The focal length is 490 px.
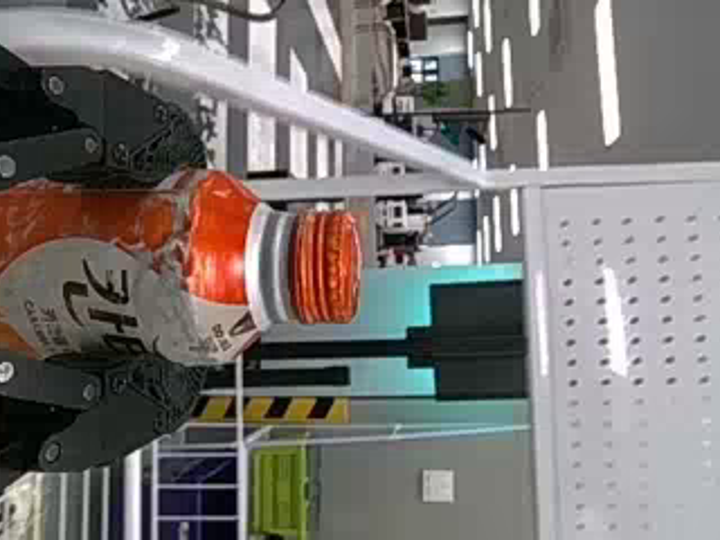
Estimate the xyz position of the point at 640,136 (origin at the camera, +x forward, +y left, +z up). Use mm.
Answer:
(3412, -2019, 966)

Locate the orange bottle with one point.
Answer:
(219, 241)

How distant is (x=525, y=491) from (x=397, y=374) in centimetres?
68.4

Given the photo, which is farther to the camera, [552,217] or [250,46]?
[250,46]

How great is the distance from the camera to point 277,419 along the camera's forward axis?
6.759ft

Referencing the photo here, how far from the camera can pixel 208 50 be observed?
0.201 metres

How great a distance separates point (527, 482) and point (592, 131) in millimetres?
3567

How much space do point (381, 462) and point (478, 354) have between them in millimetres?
963

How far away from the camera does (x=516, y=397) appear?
4.402 ft

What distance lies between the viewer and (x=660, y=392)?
37.1cm

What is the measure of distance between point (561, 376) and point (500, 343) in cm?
95.0

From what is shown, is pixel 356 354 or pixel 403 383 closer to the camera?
pixel 356 354

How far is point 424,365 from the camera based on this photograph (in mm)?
1298

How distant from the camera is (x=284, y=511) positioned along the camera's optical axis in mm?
1757

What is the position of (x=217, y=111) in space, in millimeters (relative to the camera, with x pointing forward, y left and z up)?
(2788, 809, 902)

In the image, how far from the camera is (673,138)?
116.29 inches

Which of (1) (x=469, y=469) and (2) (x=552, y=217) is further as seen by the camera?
(1) (x=469, y=469)

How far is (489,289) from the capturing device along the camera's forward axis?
1357 millimetres
